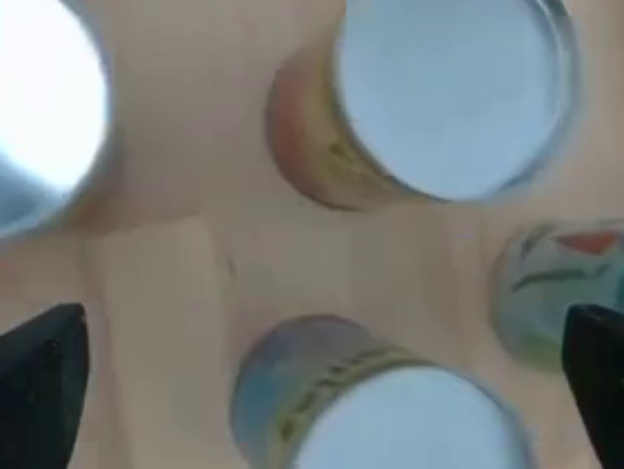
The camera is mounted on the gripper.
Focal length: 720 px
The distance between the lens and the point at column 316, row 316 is 0.271 m.
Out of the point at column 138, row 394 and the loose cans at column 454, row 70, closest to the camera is the loose cans at column 454, row 70.
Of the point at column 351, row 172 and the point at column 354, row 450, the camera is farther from the point at column 351, row 172.
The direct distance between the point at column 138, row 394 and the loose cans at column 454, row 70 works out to 0.158 m.
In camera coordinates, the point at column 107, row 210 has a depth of 0.253 m.
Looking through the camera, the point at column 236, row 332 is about 0.265 m away.
